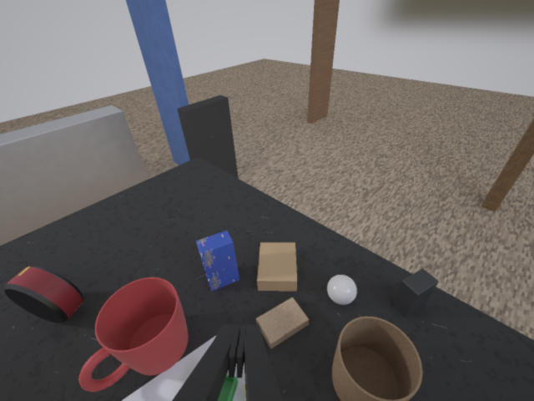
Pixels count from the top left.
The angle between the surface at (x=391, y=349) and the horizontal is 89°.
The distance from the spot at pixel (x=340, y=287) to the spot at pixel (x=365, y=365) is 0.09 meters.
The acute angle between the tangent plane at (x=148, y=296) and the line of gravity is 4°.
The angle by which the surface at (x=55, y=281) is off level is 45°.
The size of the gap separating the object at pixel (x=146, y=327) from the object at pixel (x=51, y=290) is 0.08 meters.
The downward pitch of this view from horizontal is 38°.
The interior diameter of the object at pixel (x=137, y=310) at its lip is 0.08 meters.
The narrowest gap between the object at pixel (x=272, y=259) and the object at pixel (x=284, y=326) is 0.02 meters.
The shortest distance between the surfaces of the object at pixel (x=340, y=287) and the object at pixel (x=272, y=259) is 0.04 meters.
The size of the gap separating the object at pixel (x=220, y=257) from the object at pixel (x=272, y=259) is 0.03 meters.
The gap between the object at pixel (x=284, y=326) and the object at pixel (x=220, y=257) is 0.07 meters.
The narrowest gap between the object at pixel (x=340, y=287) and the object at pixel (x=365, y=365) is 0.05 meters.
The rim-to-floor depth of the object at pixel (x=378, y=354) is 0.07 meters.
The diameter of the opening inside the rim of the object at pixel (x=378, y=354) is 0.07 meters.
